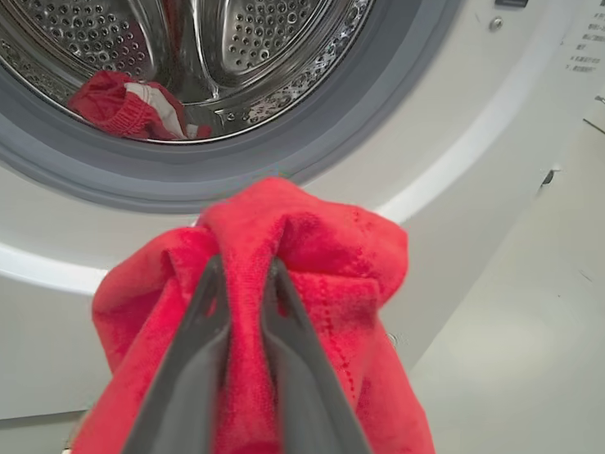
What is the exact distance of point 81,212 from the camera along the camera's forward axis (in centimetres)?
26.0

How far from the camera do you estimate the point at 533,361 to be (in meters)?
0.62

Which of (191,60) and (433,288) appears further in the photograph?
(191,60)

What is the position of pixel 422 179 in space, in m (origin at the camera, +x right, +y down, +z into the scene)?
(0.090, -0.036, 0.315)

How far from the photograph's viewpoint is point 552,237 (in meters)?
0.87

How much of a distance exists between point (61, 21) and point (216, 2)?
0.676 feet

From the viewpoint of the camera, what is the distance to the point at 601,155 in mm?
1227

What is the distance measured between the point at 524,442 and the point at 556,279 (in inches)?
14.28

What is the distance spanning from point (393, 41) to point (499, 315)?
566 mm

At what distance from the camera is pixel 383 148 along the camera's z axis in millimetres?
292

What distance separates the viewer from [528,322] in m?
0.68

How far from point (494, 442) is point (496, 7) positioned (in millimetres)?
488

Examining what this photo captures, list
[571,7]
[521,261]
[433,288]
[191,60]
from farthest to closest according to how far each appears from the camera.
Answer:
[521,261] → [191,60] → [433,288] → [571,7]

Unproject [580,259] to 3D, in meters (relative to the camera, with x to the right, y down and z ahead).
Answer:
(0.540, 0.064, 0.835)

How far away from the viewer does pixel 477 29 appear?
250 millimetres

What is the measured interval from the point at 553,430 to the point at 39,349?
23.93 inches

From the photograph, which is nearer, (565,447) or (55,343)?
(55,343)

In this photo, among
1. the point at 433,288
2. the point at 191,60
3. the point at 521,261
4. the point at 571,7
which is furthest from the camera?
the point at 521,261

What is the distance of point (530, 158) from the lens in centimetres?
31.4

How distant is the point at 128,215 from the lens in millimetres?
272

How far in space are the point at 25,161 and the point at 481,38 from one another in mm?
289

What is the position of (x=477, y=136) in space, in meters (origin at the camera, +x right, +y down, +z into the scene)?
(0.122, -0.063, 0.295)

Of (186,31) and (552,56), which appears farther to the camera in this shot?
(186,31)
